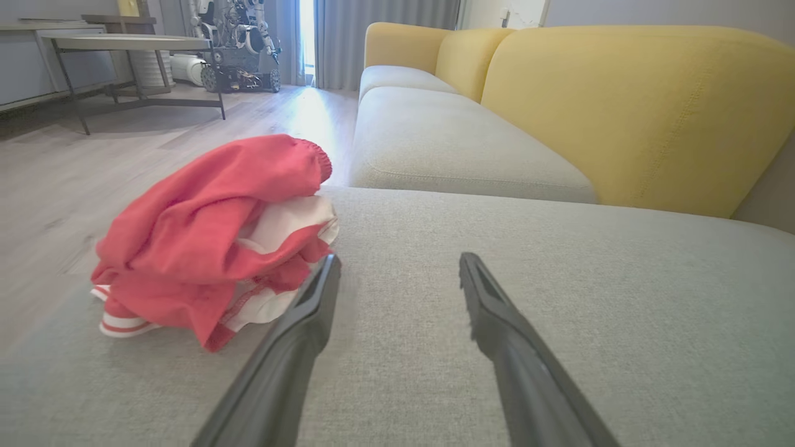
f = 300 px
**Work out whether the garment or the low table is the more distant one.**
the low table

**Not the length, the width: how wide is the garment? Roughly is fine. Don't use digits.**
six inches

